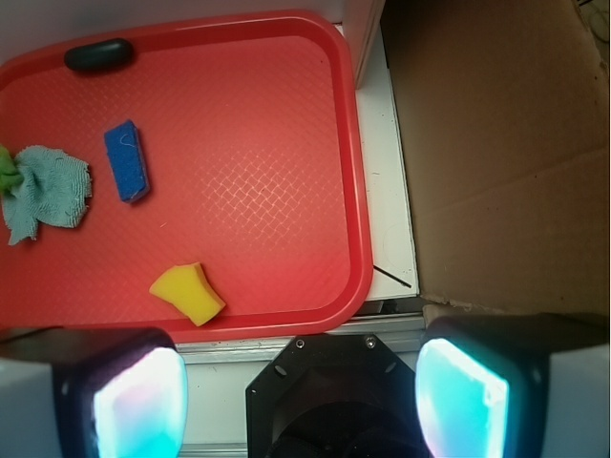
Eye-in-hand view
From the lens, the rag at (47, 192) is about twenty-nine centimetres away.
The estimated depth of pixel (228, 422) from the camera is twenty-eight centimetres.
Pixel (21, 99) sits thirty-one centimetres from the camera.
